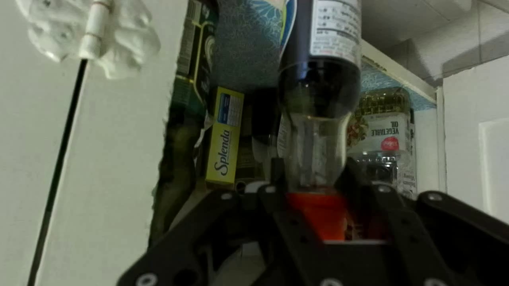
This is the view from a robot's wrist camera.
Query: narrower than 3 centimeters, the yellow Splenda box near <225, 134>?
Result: nope
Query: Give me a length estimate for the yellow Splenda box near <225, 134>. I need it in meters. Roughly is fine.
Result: 0.15 meters
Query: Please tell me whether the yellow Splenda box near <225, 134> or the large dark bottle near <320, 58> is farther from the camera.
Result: the yellow Splenda box
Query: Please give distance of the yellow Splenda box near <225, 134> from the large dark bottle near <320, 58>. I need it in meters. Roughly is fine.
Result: 0.31 meters
